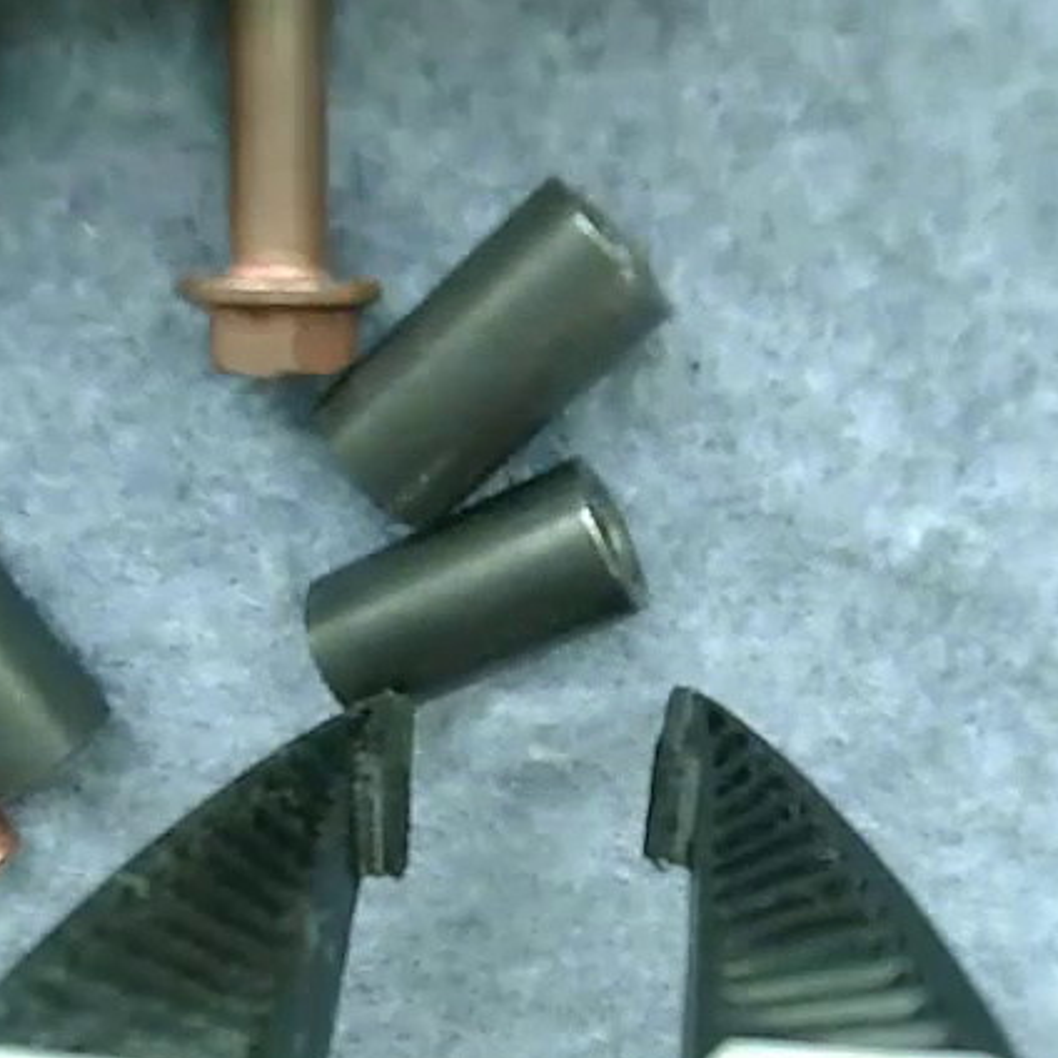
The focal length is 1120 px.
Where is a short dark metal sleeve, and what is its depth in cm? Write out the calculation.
Position in the image: (555, 295)
Opposite edges: (358, 486), (619, 235)
Size in the image = √((619 - 358)² + (486 - 235)²) = 362 px
True size ≈ 3.5 cm
Distance = focal length · true size / size in the image = 1120 · 3.5 / 362 = 10.8 cm
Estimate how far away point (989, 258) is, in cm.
11.3
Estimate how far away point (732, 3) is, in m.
0.108
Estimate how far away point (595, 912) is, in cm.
14.3
